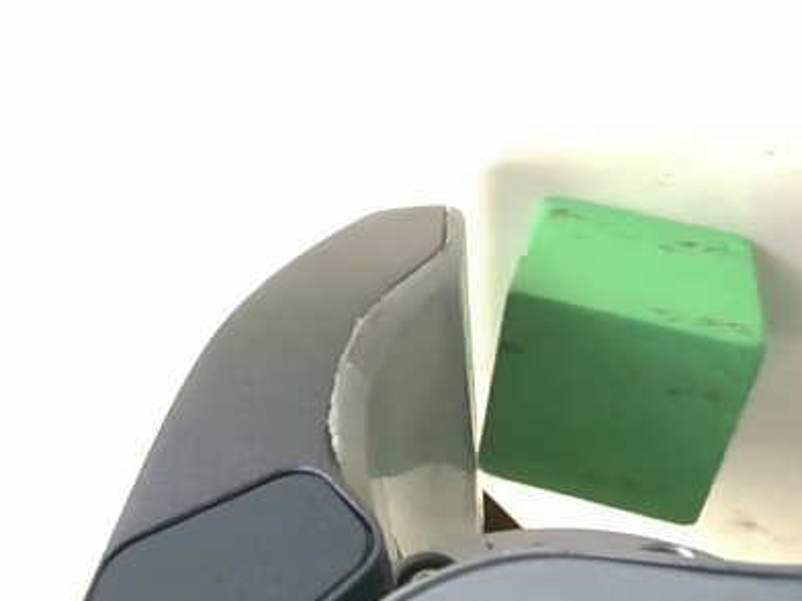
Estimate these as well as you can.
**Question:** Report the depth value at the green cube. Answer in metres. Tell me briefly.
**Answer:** The depth of the green cube is 0.122 m.

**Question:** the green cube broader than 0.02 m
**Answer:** yes

